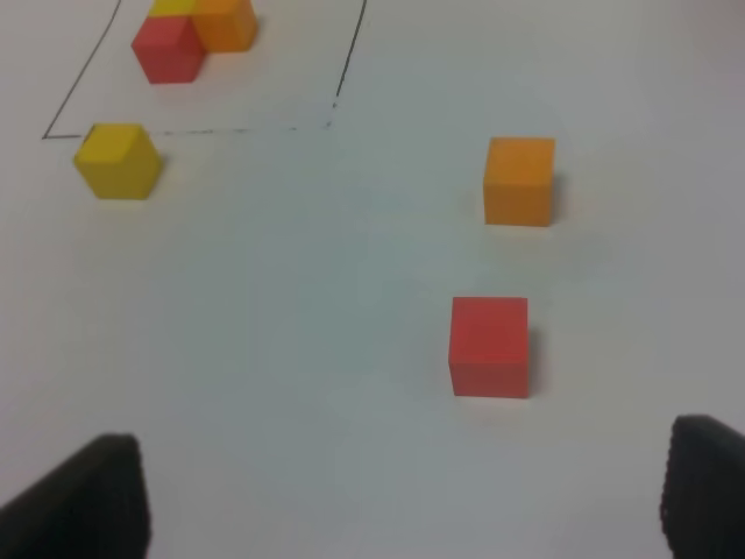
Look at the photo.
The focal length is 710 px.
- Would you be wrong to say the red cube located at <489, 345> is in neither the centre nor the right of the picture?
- Yes.
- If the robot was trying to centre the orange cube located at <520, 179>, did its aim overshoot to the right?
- No.
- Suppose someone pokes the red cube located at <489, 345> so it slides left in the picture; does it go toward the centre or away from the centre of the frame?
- Toward the centre.
